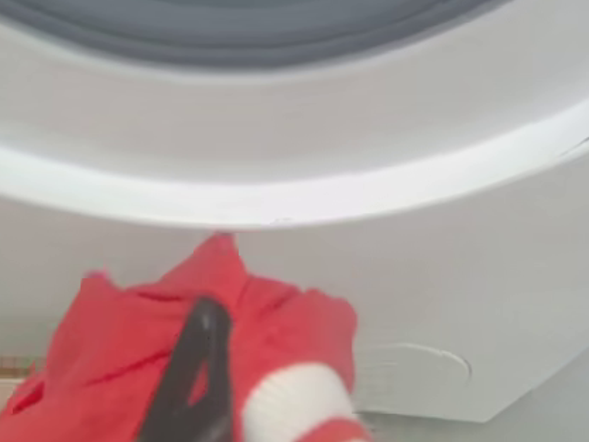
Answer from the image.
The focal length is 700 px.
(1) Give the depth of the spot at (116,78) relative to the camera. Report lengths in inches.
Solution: about 11.8 inches
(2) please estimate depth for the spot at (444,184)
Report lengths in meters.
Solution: about 0.334 meters
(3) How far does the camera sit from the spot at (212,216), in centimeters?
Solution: about 34.4 centimeters
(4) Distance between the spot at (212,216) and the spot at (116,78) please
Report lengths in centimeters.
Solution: about 8.2 centimeters
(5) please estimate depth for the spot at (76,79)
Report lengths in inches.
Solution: about 11.8 inches
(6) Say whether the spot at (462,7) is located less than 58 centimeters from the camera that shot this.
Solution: yes
